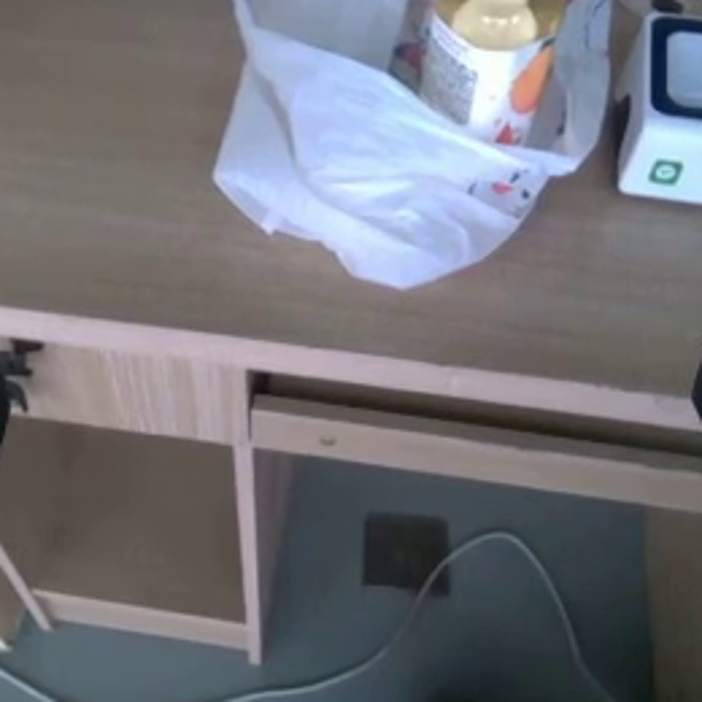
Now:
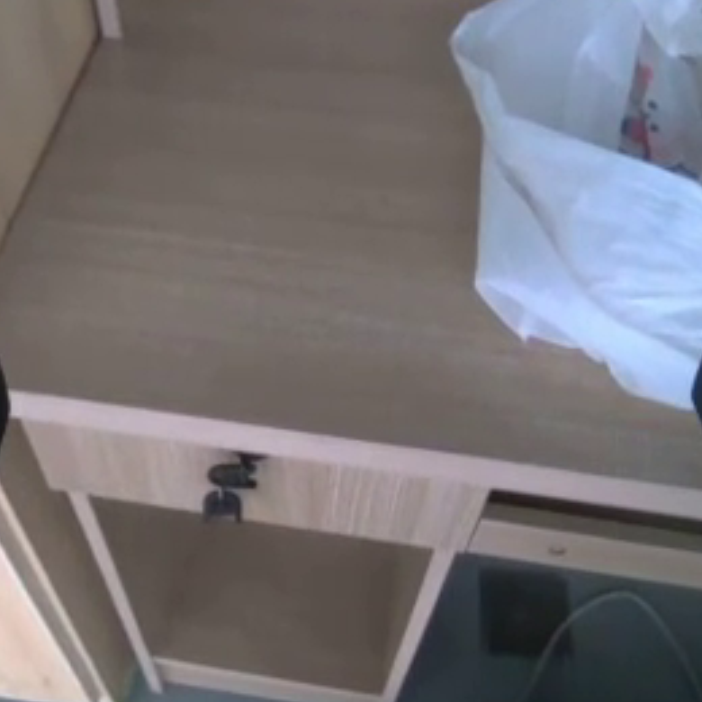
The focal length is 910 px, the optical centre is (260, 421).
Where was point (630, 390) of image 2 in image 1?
[353, 272]
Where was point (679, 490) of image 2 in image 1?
[392, 359]
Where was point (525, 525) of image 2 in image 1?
[297, 416]
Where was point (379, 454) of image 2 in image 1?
[126, 334]
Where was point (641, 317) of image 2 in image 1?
[351, 201]
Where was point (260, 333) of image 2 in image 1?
[32, 231]
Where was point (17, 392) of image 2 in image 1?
out of view
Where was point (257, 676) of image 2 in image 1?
[132, 606]
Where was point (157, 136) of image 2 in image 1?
out of view
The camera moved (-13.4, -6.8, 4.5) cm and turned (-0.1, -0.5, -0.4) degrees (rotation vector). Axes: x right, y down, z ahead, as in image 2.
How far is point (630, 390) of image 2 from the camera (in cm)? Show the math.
Match in image 1: (353, 272)
Lens distortion: small
Corrected for the turn = (353, 272) rotated by (0.1, 0.5, 0.4) degrees = (362, 271)
Parallax in x = 362 - 630 = -268 px
Pixels from centre = 362 - 260 = 102 px
Depth = (focal length × move right - pixels from centre × move ahead) / parallax = (910 × (-13.4) - 102 × 4.5) / (-268) = (-12194 - 459) / (-268) = -12653 / (-268) = 47.2 cm
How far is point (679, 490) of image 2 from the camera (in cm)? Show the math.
Match in image 1: (392, 359)
Lens distortion: small
Corrected for the turn = (392, 359) rotated by (0.1, 0.5, 0.4) degrees = (401, 358)
Parallax in x = 401 - 679 = -278 px
Pixels from centre = 401 - 260 = 141 px
Depth = (focal length × move right - pixels from centre × move ahead) / parallax = (910 × (-13.4) - 141 × 4.5) / (-278) = (-12194 - 634.5) / (-278) = -12828.5 / (-278) = 46.1 cm
